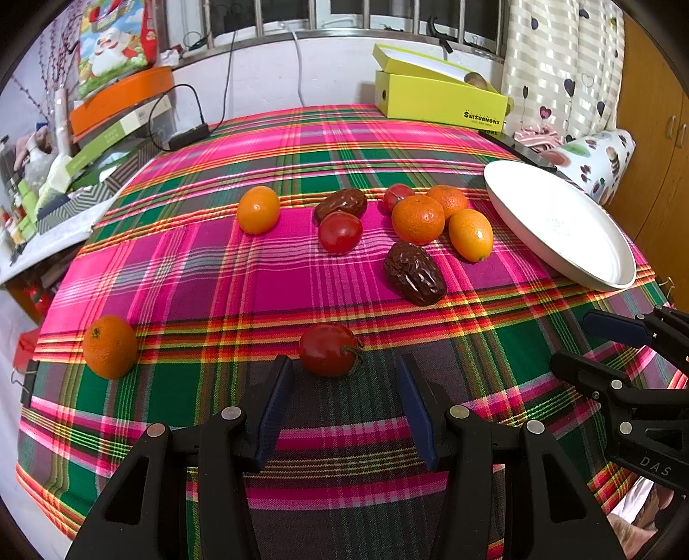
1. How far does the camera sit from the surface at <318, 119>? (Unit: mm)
425 millimeters from the camera.
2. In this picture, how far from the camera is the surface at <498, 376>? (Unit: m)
The camera is 0.118 meters from the surface at <498, 376>.
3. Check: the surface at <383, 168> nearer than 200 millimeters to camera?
no
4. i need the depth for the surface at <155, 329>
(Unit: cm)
The depth is 14.0 centimeters.
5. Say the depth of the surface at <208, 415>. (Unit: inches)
Maybe 4.3 inches.
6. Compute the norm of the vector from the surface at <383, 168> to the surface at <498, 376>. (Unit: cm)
approx 23.4 centimeters
